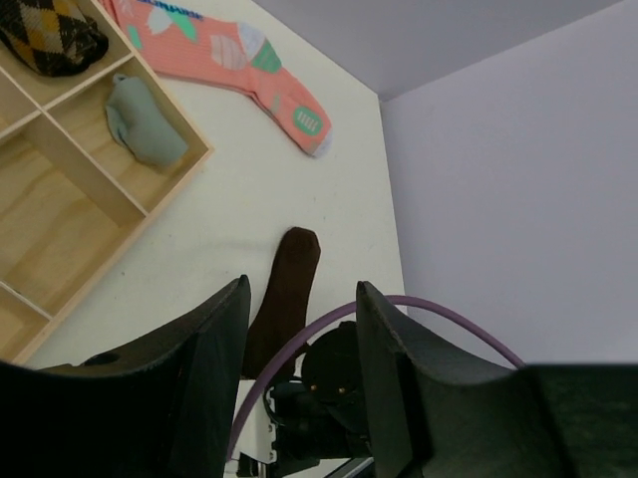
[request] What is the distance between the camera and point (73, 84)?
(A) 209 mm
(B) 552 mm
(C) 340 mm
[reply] C
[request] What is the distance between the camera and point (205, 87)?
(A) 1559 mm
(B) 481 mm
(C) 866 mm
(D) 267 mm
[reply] B
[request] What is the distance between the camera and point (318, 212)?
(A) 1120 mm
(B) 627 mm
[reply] B
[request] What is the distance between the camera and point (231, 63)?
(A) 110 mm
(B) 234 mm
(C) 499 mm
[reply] C
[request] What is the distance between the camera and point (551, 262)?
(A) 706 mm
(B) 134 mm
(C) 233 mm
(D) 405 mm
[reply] A
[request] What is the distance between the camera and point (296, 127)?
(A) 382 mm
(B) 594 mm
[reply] B
